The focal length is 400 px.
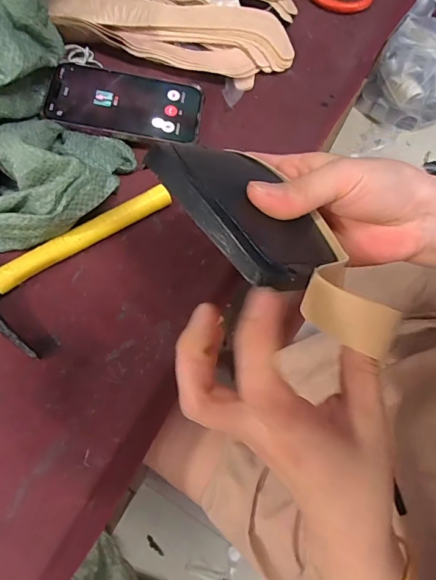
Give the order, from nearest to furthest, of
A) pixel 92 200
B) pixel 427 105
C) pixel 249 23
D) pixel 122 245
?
pixel 92 200
pixel 122 245
pixel 249 23
pixel 427 105

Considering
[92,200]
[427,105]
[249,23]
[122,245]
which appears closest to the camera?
[92,200]

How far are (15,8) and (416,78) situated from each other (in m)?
1.07

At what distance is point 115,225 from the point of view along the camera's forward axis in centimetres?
35.8

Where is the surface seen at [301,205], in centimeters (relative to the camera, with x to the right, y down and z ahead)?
(4.5, -4.7, 22.1)

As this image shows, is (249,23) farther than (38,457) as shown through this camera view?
Yes

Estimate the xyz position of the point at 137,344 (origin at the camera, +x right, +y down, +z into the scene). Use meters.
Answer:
(-0.070, 0.047, 0.351)

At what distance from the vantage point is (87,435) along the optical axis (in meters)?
0.34

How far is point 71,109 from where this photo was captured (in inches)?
14.47

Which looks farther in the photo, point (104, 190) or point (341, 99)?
point (341, 99)

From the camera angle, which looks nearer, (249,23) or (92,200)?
(92,200)

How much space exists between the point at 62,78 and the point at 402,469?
0.45 metres

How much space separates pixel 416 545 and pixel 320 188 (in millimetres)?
273

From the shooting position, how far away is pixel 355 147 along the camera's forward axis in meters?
1.14

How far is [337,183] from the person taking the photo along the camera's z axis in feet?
0.73

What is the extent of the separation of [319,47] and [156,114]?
0.20 metres

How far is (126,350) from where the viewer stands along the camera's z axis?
0.35m

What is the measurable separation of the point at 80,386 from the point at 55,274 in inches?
4.01

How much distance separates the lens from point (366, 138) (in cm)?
114.9

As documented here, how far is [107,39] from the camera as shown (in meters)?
0.40

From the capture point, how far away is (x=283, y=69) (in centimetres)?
41.2

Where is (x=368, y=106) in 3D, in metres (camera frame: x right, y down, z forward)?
(0.433, -0.532, 1.148)

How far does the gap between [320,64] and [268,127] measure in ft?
0.32
